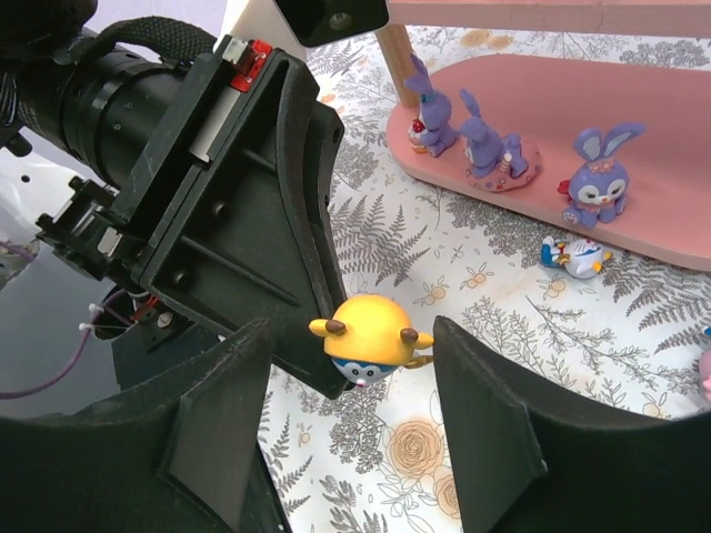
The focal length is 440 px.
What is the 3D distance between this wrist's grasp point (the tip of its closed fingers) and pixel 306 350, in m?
0.021

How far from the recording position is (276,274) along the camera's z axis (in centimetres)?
16.0

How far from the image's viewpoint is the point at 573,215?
318mm

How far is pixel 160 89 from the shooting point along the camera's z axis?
0.171 m

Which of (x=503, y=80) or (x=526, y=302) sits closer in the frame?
(x=526, y=302)

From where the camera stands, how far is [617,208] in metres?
0.310

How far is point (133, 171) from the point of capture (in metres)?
0.151

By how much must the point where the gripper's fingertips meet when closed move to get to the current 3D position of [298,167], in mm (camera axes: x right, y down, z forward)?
(-20, -57, 11)

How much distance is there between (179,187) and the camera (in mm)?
152

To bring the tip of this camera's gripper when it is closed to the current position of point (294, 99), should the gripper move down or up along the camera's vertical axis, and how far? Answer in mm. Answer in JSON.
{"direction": "up", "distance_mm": 80}

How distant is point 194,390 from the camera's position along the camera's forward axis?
0.083 meters

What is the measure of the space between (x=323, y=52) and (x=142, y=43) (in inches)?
22.92

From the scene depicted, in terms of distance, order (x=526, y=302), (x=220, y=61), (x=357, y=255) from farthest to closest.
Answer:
(x=357, y=255)
(x=526, y=302)
(x=220, y=61)

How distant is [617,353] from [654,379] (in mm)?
26

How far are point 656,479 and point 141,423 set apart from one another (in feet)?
0.203

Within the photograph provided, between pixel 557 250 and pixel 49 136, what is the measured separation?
32.6 centimetres

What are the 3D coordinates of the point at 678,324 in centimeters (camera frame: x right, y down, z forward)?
(21.6, 3.6, 28.9)

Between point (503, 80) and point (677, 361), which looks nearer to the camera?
point (677, 361)

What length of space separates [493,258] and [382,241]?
0.362 ft

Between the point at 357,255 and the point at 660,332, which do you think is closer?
the point at 660,332

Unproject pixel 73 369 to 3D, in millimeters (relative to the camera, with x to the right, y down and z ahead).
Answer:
(-330, 115, 506)

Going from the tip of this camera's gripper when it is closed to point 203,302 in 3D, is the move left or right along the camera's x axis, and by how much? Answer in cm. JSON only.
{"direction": "left", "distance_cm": 5.5}

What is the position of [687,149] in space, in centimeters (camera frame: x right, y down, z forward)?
(25.0, -9.2, 32.5)

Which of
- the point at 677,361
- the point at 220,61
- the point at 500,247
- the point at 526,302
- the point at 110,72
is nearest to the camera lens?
the point at 220,61

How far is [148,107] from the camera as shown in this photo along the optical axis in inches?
6.58

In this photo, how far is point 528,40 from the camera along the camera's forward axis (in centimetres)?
51.6

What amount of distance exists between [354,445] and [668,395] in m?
0.212
